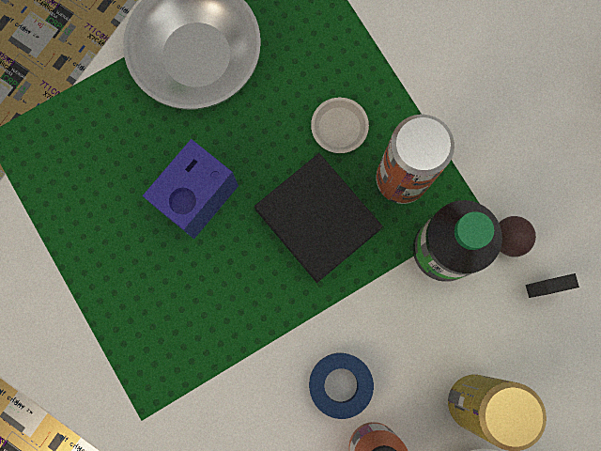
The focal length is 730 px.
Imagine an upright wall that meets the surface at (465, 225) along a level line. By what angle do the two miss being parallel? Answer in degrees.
89 deg
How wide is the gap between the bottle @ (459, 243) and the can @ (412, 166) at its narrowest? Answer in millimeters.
24mm
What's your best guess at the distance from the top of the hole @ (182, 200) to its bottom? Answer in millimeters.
15mm
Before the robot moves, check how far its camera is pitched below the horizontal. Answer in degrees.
81 deg
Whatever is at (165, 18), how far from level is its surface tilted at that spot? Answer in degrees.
33 deg
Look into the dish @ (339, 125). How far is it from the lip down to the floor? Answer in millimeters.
8mm
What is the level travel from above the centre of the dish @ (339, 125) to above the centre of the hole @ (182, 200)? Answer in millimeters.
172mm
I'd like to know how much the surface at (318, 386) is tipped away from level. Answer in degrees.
0 deg
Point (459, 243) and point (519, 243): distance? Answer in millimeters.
111mm
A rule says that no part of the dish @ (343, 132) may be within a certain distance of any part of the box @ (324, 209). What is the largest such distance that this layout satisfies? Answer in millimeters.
10mm
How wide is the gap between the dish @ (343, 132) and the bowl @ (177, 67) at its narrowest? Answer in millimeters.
73mm
